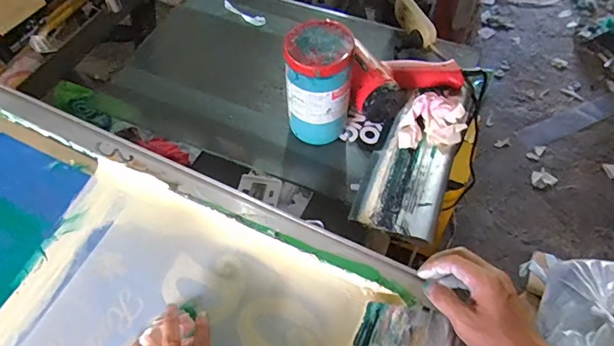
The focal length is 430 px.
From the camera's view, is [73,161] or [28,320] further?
[73,161]

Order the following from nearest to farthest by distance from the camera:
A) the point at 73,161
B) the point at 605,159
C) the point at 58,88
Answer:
1. the point at 73,161
2. the point at 58,88
3. the point at 605,159

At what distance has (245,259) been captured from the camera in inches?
22.15

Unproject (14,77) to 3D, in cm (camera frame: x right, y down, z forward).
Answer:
(-51.0, -16.6, 75.1)

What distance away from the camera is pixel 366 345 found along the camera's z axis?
0.502 m

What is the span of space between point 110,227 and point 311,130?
1.066 feet

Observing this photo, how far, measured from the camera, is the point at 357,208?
0.621m

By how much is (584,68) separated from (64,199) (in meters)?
2.186

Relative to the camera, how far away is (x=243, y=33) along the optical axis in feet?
2.841

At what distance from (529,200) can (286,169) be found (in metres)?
1.218

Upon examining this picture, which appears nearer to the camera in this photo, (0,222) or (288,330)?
(288,330)

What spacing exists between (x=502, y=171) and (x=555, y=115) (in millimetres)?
380

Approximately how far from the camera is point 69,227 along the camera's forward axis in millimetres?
580

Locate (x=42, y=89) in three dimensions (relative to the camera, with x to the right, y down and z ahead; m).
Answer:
(-0.474, -0.150, 0.773)

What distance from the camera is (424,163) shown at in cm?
65.0

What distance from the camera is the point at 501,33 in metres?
2.105

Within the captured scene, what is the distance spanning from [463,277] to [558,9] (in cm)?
230.2

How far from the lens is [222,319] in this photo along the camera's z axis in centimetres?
53.0

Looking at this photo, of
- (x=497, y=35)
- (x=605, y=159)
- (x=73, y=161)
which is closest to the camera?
(x=73, y=161)

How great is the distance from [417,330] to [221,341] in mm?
229

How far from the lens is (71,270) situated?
0.553 meters

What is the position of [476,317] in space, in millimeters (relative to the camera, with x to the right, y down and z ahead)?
(159, 136, 405)

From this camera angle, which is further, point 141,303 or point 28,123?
point 28,123
